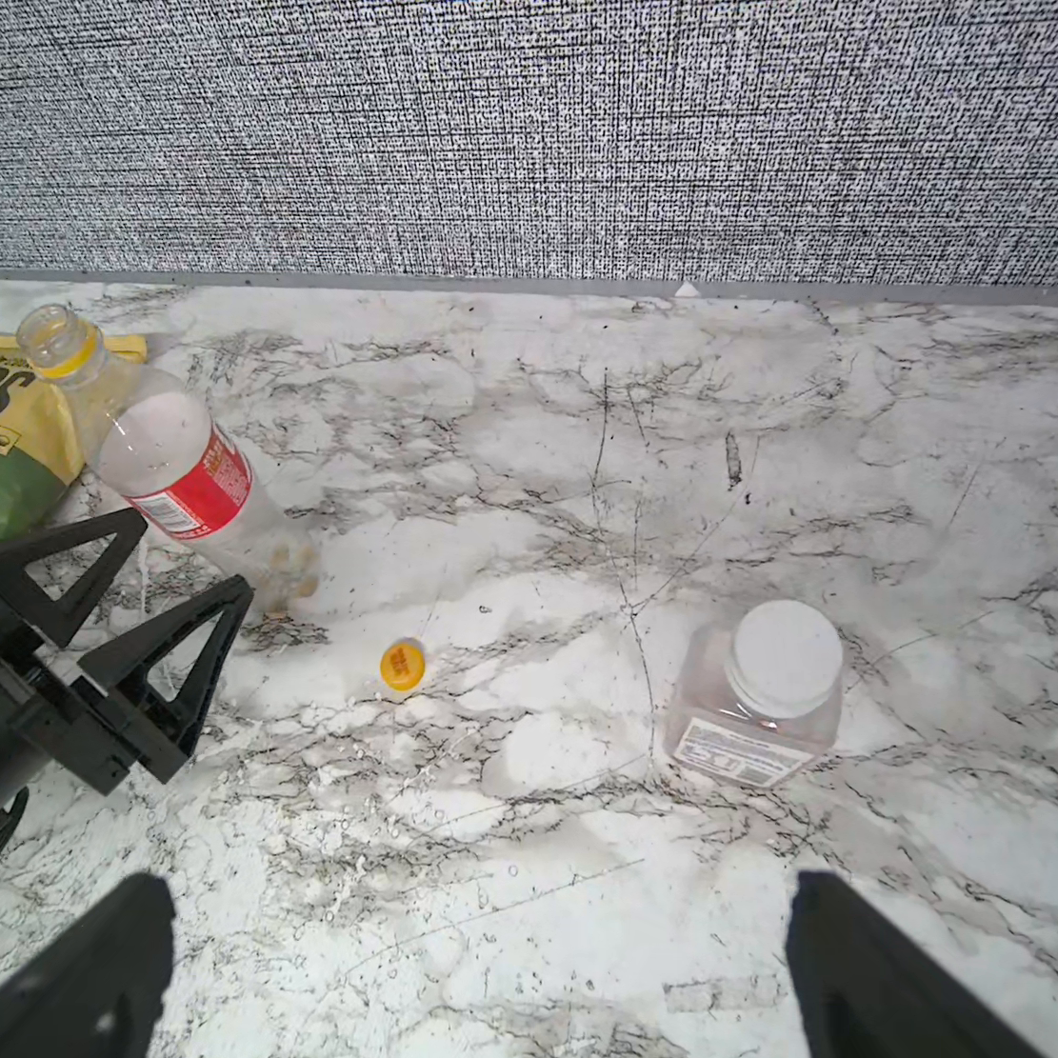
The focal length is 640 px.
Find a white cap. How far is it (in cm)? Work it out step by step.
Position in the image: (784, 664)
Edge pixels: (766, 714), (804, 603)
Span in the image = sqrt((804 - 766)^2 + (714 - 603)^2) = 117 px
True span: about 4.3 cm
Depth = focal length * true span / span in the image = 640 * 4.3 / 117 = 23.5 cm
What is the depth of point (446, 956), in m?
0.358
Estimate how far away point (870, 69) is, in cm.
41.5
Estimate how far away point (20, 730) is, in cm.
25.0
